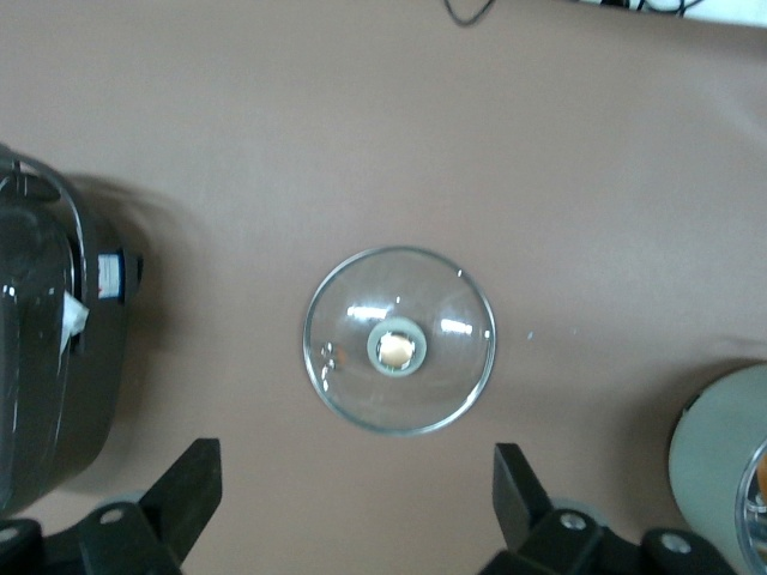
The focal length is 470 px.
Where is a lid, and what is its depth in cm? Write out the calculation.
Position in the image: (400, 326)
Edges: (306, 317), (491, 363)
Apparent span = √((491 - 306)² + (363 - 317)²) = 191 px
Physical span ≈ 24.0 cm
Depth = focal length × physical span / apparent span = 470 × 24.0 / 191 = 59.1 cm
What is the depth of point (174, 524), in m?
0.117
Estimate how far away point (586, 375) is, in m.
0.582
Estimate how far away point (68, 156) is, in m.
0.589
